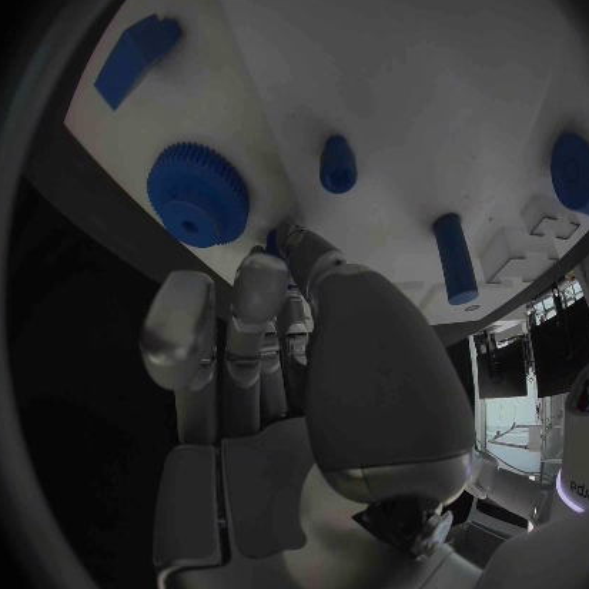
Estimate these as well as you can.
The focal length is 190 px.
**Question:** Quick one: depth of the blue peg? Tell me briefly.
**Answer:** The range from the camera to the blue peg is 57 millimetres.

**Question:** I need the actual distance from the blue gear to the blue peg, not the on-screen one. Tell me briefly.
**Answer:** Going straight from the blue gear to the blue peg covers 68 millimetres.

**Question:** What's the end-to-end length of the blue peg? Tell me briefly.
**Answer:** The true length of the blue peg, not its pixel size, is 18 millimetres.

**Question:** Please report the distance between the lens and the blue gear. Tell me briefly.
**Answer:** In camera coordinates, the blue gear has a depth of 78 millimetres.

